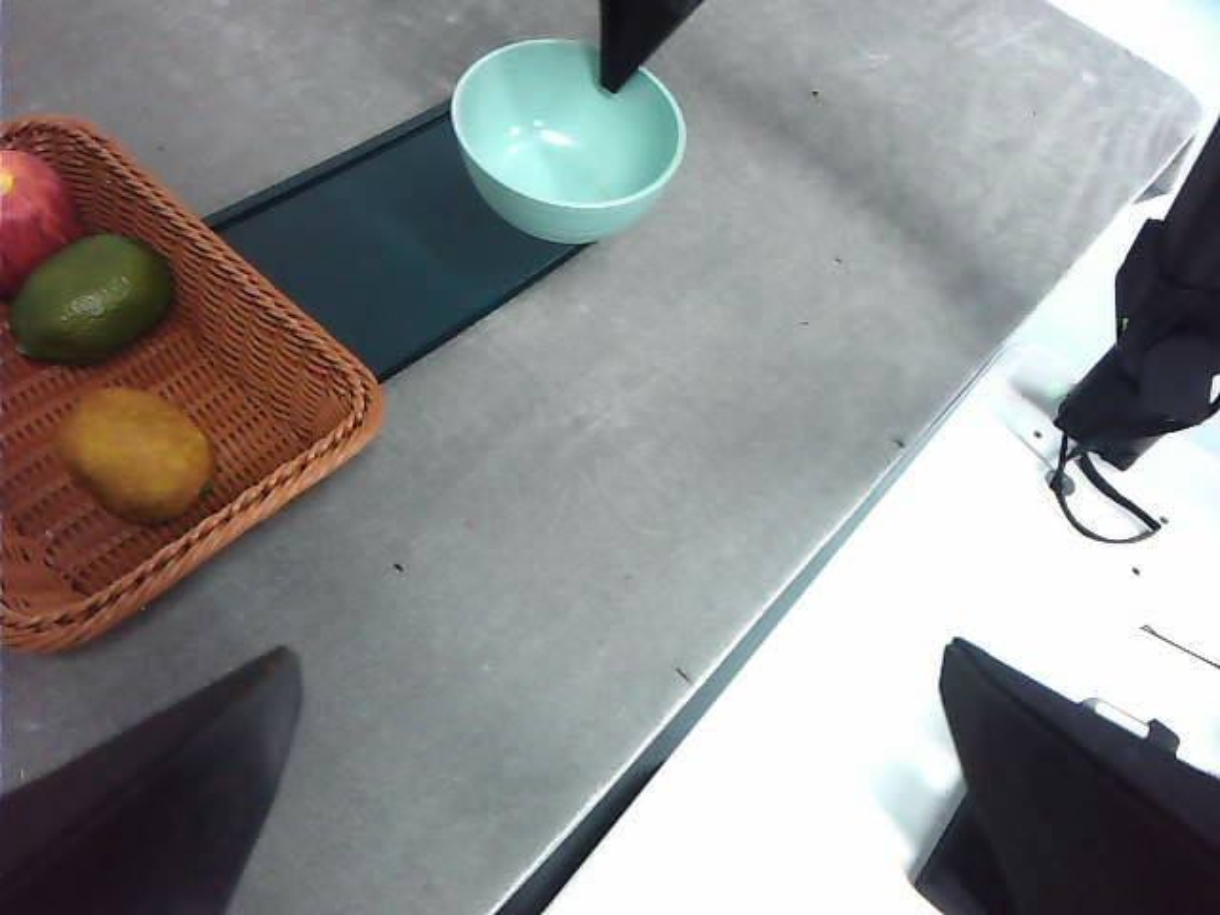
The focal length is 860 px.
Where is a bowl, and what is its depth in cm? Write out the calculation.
Pixel: (569, 157)
Endpoints: (520, 229), (598, 57)
Size in pixels = sqrt((598 - 520)**2 + (229 - 57)**2) = 189 px
Actual size ~ 11.5 cm
Depth = focal length * actual size / size in pixels = 860 * 11.5 / 189 = 52.3 cm
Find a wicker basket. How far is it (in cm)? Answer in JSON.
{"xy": [286, 405], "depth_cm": 46.4}
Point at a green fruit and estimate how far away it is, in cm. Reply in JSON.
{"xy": [103, 286], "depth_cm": 44.3}
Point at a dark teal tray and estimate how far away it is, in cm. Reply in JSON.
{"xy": [378, 239], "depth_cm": 56.3}
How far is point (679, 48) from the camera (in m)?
0.75
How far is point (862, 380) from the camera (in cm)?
57.6
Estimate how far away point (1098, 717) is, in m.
0.10
